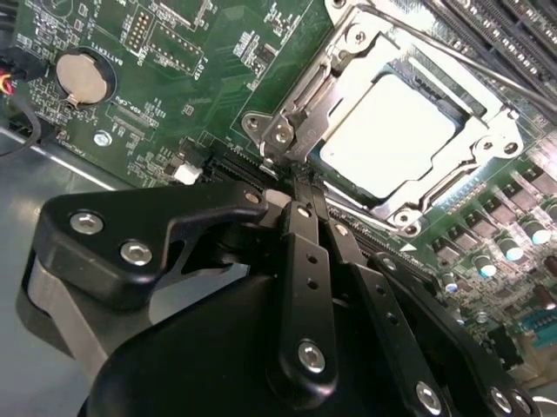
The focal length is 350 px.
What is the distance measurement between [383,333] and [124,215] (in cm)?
6.4

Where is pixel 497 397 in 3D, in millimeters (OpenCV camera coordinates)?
(50, 43, 77)

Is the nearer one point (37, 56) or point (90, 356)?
point (90, 356)

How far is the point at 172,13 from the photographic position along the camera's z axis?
4.92 inches

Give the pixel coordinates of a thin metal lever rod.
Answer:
[471,63]

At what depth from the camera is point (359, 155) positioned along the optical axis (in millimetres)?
143

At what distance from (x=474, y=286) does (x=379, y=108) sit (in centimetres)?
12.5

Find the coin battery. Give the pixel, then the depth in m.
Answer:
(83,76), 0.135 m

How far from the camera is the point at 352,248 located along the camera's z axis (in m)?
0.119

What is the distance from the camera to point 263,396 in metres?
0.059

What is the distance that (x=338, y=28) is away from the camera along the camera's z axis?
0.395 feet

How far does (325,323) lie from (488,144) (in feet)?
0.369

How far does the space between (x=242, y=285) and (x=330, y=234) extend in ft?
0.161

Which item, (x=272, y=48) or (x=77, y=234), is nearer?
(x=77, y=234)

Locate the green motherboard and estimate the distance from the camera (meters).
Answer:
(217,52), 0.132 meters

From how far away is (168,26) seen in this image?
0.419 ft

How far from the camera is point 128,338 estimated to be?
0.065 m

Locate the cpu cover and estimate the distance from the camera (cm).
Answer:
(335, 96), 13.1 cm

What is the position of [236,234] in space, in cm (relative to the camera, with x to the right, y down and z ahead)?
(-1.3, 0.9, 10.7)

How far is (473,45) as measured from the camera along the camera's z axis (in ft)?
0.401
